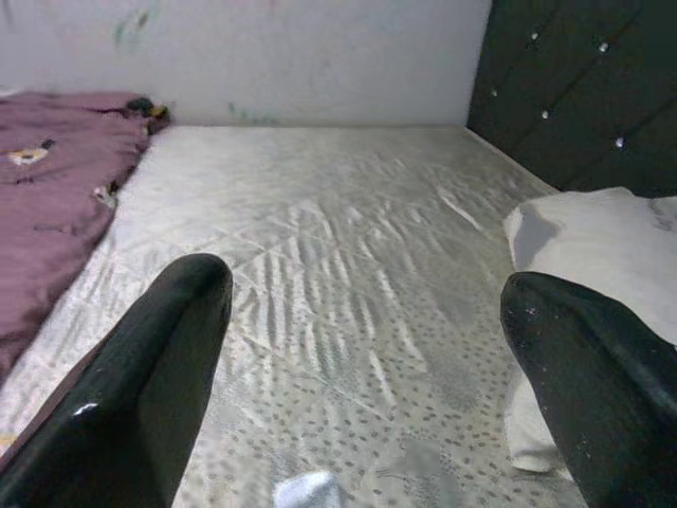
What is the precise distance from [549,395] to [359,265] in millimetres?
717

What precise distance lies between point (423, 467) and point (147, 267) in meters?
0.56

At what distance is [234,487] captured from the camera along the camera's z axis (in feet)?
1.47

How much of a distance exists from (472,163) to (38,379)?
115.2 cm

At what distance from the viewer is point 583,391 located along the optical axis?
0.07 m

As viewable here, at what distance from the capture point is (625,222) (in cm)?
64.8

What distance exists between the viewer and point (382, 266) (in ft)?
2.64

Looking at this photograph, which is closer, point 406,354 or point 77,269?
point 406,354

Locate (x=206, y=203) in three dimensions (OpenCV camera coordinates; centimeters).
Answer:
(-30.2, -11.6, 96.9)

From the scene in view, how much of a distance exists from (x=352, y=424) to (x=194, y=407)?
1.543 feet

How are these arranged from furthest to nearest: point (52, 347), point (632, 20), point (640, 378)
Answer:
point (632, 20) → point (52, 347) → point (640, 378)

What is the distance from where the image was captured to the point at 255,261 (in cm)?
78.9

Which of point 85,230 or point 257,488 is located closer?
point 257,488

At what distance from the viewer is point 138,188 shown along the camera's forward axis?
1.01 metres

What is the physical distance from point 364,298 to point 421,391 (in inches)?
7.81

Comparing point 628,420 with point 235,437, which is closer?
point 628,420

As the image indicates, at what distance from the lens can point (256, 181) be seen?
3.557ft

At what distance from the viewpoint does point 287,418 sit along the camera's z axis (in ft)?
1.70

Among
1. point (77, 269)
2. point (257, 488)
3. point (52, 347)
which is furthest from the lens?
point (77, 269)

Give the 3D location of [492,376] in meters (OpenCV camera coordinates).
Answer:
(0.208, 0.166, 0.592)

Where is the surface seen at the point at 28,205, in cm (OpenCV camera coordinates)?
(-62.9, -10.0, 86.5)

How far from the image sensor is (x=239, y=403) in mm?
533

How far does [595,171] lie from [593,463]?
3.710 feet
